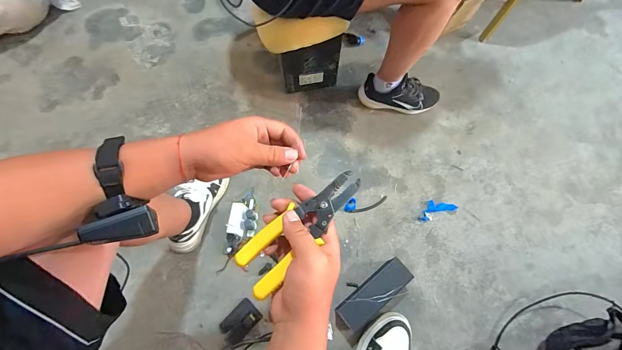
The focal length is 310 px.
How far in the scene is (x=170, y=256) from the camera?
2.834 ft

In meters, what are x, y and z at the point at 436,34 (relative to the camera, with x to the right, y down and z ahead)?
(0.305, -0.343, 0.754)

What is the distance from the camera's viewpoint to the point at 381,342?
0.741 meters

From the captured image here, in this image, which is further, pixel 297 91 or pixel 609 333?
pixel 297 91

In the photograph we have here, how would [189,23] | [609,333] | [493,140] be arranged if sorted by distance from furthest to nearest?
[189,23] > [493,140] > [609,333]

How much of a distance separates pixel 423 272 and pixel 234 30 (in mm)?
1051

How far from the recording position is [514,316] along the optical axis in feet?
2.697

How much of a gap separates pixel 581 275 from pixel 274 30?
108.7 cm

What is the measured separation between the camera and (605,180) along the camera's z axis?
970mm

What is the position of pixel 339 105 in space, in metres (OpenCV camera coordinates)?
(0.097, -0.238, 1.056)

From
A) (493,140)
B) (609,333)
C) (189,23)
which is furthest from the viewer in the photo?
(189,23)

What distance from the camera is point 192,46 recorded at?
1136 millimetres

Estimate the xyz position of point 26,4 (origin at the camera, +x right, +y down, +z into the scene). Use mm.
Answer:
(-997, -597, 1085)

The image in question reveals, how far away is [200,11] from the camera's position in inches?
48.02

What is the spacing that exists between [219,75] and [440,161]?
32.02 inches

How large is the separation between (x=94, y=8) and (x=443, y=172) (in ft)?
4.717

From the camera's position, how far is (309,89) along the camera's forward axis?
1065 millimetres

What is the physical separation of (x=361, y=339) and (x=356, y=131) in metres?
0.614

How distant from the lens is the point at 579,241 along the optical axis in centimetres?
90.4

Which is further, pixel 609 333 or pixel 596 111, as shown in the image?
pixel 596 111

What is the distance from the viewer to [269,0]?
0.723 meters

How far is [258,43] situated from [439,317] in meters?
1.063
